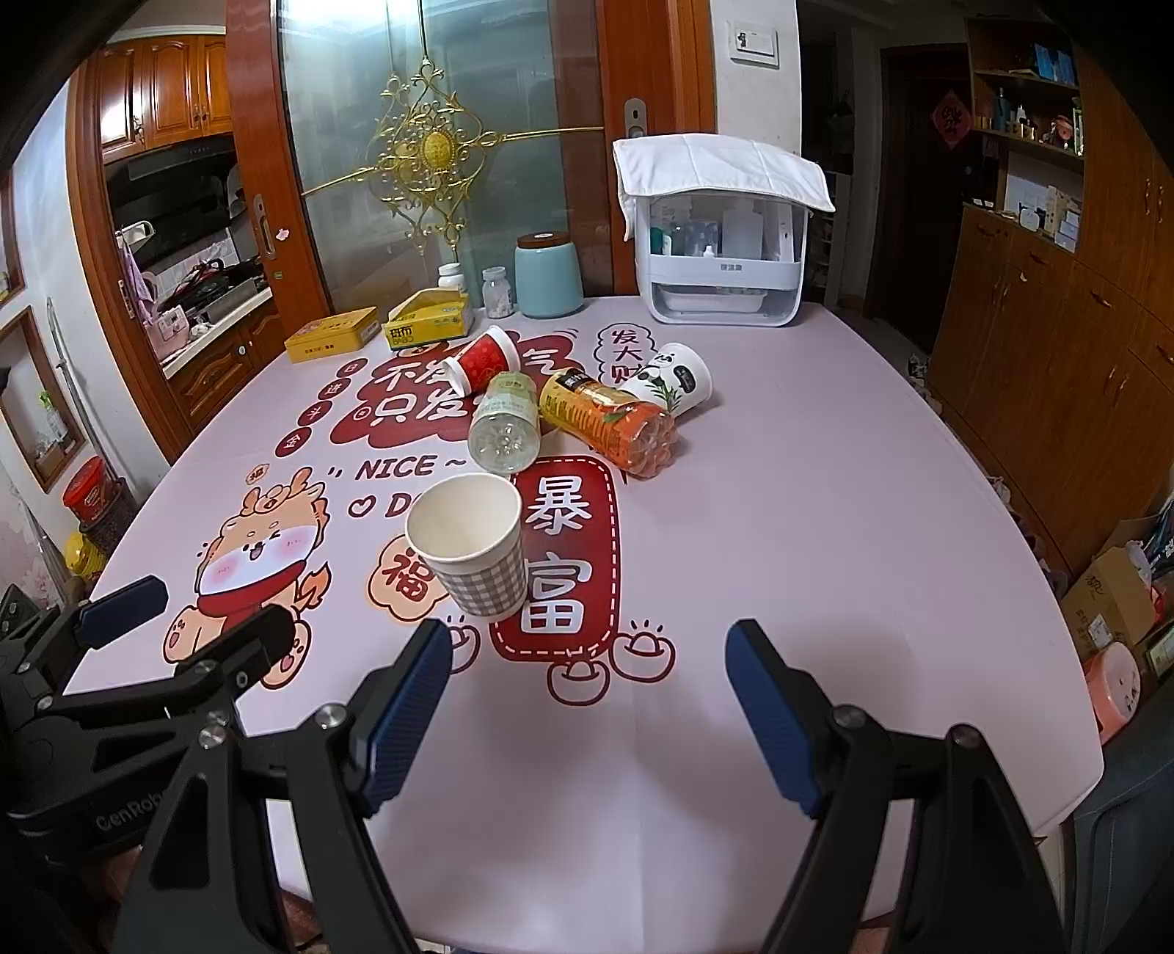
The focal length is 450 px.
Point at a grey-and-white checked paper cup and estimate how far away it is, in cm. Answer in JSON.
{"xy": [462, 525], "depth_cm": 29.1}
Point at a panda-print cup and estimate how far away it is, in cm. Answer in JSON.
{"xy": [674, 379], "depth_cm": 41.8}
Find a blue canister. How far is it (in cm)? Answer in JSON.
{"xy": [548, 279], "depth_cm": 65.0}
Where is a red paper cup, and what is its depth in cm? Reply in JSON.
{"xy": [486, 356], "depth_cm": 50.0}
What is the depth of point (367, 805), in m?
0.060
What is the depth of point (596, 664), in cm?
27.8
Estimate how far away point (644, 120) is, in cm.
54.4
